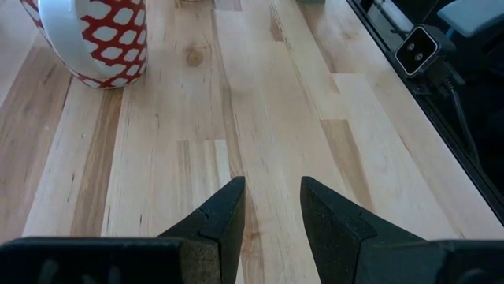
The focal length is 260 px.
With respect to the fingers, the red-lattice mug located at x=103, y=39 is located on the left.
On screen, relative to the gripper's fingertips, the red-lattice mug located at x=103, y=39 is higher.
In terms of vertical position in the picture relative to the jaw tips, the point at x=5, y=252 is further down.
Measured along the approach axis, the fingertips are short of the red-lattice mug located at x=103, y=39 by 3.8 in.
